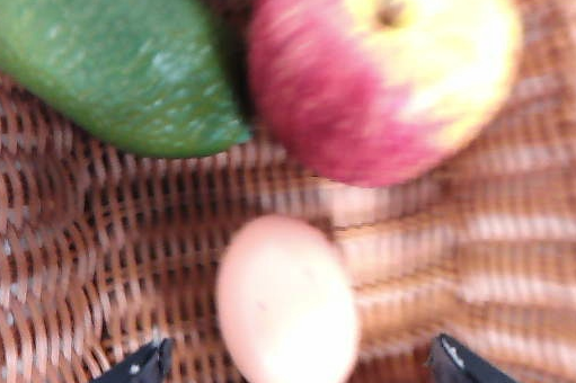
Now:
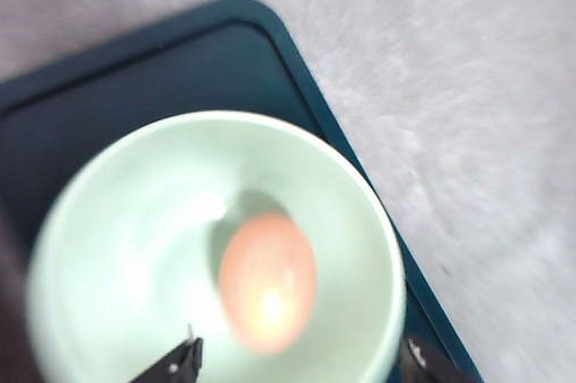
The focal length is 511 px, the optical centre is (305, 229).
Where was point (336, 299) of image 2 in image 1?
out of view
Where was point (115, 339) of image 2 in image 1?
out of view
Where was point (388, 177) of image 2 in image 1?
out of view
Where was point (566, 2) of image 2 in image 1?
out of view
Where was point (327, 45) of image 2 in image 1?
out of view
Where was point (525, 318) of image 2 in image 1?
out of view
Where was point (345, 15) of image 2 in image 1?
out of view
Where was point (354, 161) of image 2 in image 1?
out of view
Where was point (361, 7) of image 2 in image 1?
out of view
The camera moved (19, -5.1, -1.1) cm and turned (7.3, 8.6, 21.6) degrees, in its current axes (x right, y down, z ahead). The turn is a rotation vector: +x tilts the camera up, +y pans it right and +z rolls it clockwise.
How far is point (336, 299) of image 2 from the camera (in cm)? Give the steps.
Match in image 1: out of view, so can't triangulate
Depth ≈ 23.3 cm
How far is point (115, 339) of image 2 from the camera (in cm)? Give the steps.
Match in image 1: out of view, so can't triangulate
Depth ≈ 20.6 cm
